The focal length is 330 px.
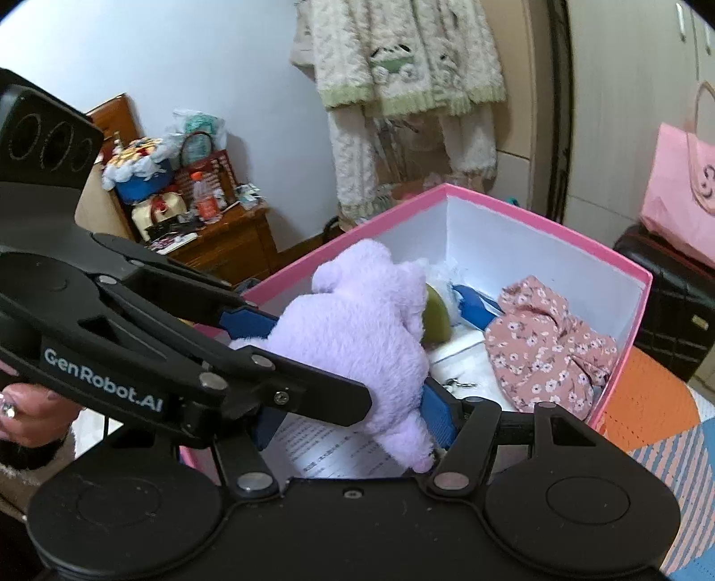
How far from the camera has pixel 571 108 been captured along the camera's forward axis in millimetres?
630

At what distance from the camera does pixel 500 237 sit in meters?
0.273

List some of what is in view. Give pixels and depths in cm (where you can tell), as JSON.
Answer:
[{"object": "patchwork mat", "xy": [647, 411]}, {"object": "printed sheet", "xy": [331, 452]}, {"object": "cluttered wooden cabinet", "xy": [215, 242], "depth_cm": 96.3}]

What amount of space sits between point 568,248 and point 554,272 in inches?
1.10

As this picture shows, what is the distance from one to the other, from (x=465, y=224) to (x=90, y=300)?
0.987 ft

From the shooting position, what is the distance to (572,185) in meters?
0.753

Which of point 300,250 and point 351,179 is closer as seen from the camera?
point 351,179

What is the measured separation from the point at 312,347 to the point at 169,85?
4.283 ft

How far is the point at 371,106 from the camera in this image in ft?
2.431

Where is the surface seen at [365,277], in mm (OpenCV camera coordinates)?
(6, -16, 162)

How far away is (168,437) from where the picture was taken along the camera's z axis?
0.072m

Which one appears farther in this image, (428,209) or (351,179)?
(351,179)

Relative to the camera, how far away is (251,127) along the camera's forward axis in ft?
3.798

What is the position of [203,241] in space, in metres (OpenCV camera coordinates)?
(-0.456, -0.216, 0.939)

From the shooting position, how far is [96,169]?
81.6 cm

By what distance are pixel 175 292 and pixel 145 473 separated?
110 mm

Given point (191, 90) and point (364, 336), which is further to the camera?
point (191, 90)

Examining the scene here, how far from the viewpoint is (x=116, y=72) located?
731 millimetres
